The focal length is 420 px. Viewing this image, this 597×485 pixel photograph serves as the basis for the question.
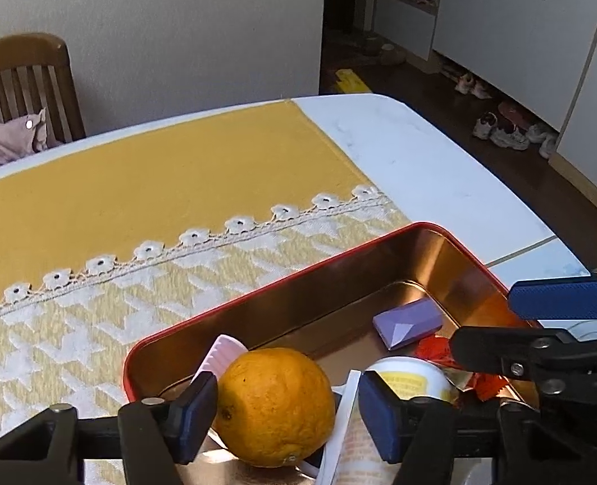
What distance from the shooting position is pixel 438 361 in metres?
0.21

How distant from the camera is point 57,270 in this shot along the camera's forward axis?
272 millimetres

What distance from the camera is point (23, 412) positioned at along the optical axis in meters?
0.20

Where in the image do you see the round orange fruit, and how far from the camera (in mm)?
(275, 406), 152 mm

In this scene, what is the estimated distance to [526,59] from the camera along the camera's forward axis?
5.561 feet

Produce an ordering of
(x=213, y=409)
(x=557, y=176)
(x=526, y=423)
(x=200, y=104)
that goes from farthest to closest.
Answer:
(x=557, y=176)
(x=200, y=104)
(x=213, y=409)
(x=526, y=423)

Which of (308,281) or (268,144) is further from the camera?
(268,144)

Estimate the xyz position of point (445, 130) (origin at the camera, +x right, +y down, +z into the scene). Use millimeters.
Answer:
(713, -556, 1916)

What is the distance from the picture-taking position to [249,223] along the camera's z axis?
310 mm

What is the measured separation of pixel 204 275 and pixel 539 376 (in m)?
0.22

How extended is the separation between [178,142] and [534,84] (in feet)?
6.40

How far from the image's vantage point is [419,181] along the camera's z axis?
36.6cm

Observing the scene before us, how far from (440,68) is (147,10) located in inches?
79.37

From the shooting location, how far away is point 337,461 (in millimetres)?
158

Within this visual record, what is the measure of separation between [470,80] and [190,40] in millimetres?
1777

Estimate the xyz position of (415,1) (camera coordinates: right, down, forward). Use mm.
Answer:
(743, -1540, 2288)

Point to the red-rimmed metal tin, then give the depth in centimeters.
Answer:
[270, 288], 19.4 centimeters

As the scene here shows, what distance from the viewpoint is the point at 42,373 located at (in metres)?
0.22

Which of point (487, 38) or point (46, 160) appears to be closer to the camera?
point (46, 160)
